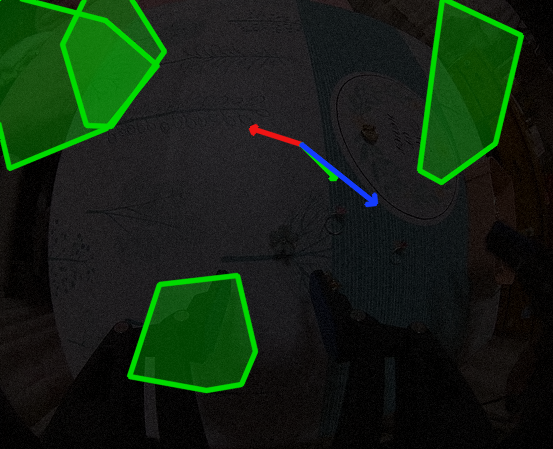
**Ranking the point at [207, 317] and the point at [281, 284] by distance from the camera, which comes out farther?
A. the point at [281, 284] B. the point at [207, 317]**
A

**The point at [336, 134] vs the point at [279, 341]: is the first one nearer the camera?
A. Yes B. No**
B

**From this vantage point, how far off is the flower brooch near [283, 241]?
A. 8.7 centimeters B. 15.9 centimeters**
B

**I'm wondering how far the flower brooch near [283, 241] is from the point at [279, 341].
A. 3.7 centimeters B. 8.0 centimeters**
B

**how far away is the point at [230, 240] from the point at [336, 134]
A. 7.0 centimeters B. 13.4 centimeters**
B

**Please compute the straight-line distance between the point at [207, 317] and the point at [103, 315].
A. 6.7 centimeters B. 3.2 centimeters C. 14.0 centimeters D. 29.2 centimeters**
C

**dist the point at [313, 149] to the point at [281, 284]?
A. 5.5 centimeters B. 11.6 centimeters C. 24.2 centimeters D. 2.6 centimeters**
B

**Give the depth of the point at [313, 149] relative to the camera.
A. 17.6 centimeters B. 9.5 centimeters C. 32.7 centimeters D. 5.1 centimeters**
A

